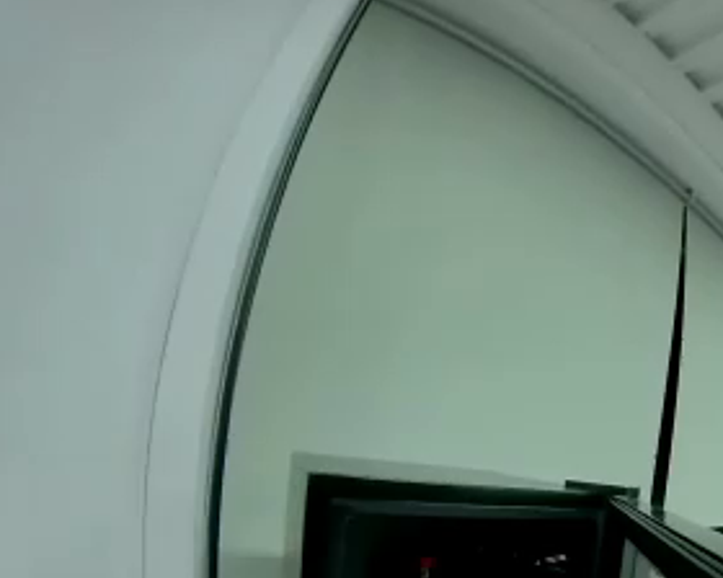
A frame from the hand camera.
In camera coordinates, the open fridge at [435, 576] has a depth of forty-eight centimetres.
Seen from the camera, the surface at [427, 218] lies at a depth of one hundred twenty-two centimetres.
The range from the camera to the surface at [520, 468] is one hundred seven centimetres.
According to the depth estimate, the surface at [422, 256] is one hundred eighteen centimetres from the camera.
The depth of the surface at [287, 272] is one hundred six centimetres.
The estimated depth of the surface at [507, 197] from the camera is one hundred thirty-four centimetres.
